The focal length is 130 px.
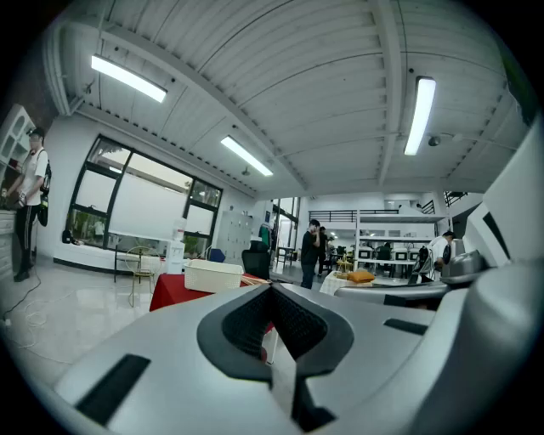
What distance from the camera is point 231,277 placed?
27.83 inches

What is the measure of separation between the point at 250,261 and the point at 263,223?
133.82 inches

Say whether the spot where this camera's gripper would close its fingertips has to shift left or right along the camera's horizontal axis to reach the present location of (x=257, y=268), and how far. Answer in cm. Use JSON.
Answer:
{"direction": "left", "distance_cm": 18.6}

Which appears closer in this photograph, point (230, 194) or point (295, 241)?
point (230, 194)

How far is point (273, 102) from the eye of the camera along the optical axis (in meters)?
1.38

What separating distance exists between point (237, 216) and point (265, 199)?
1.35 meters

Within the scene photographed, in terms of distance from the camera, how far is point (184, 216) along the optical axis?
2.97 meters

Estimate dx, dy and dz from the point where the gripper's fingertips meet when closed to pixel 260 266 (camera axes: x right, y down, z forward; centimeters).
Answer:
(-14.2, 63.3, 168.8)

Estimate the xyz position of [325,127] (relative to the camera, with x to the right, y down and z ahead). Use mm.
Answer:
(847, -1415, 1638)

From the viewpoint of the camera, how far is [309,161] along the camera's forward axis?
2567mm

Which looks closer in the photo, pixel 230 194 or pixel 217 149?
pixel 217 149

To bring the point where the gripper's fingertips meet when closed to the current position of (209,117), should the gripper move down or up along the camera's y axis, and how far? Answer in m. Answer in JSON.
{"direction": "up", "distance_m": 1.710}

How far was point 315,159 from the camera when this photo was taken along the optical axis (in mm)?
2442

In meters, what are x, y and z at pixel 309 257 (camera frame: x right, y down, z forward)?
(0.719, 0.683, 2.208)

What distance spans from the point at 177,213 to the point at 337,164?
3.92 m

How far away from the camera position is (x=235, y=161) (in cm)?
289.0

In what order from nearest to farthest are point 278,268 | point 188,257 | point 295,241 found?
point 188,257 → point 278,268 → point 295,241

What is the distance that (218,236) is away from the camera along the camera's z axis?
133.38 inches

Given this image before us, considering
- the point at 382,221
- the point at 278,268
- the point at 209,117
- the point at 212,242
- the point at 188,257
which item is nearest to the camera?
the point at 209,117

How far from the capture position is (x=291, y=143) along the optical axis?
6.958ft

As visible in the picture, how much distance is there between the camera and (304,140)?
2007mm

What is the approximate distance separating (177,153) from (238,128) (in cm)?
167.8

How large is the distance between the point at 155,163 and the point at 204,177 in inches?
52.18

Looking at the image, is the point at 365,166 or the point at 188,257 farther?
the point at 188,257

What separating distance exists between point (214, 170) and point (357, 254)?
388.3cm

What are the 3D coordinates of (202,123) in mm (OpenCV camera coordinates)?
(-1161, -1660, 1782)

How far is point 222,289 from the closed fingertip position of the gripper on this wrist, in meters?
0.74
